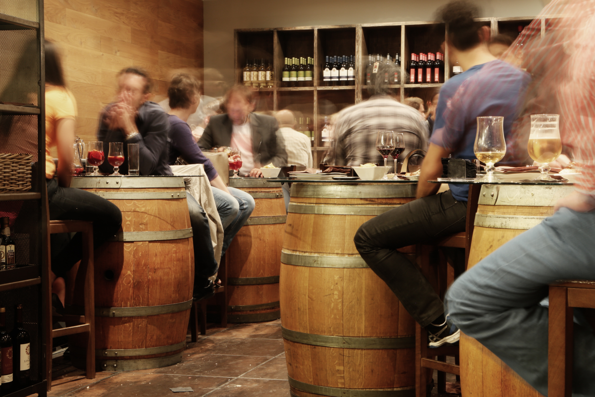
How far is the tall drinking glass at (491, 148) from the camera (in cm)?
179.7
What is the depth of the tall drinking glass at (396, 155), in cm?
251.0
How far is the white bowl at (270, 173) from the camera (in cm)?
387.3
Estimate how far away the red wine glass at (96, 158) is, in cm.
295.3
